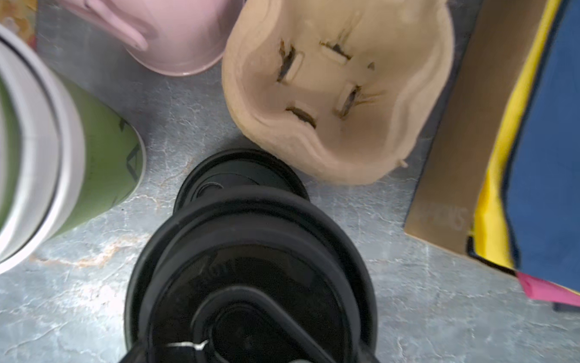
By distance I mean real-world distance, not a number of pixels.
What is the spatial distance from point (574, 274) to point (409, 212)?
8.0 cm

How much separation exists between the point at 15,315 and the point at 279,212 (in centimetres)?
23.5

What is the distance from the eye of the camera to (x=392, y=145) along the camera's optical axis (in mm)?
156

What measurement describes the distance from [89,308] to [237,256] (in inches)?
7.08

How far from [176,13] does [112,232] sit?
0.479 feet

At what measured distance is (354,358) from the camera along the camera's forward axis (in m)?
0.087

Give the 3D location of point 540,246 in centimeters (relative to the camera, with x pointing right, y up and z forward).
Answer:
(12.2, -3.1, 16.4)

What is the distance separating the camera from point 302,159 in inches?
5.84

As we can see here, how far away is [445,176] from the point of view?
193 millimetres

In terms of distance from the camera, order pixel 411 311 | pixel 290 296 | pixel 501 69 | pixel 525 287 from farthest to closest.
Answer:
1. pixel 411 311
2. pixel 501 69
3. pixel 525 287
4. pixel 290 296

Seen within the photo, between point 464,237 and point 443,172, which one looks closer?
point 464,237

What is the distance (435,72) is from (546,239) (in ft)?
0.318

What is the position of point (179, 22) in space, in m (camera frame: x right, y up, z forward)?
(-0.053, 0.070, 0.133)

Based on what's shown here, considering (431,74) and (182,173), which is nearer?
(431,74)

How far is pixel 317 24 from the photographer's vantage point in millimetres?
182

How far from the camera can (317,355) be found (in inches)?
3.51

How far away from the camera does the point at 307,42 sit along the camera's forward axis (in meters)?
0.189

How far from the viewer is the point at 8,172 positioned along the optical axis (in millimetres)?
66

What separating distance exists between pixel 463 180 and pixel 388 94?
0.062m

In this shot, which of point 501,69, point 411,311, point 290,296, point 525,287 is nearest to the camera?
point 290,296

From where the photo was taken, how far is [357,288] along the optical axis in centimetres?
9.9

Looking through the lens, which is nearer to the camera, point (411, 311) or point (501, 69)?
point (501, 69)

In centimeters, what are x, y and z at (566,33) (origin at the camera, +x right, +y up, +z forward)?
(13.5, 6.8, 16.9)
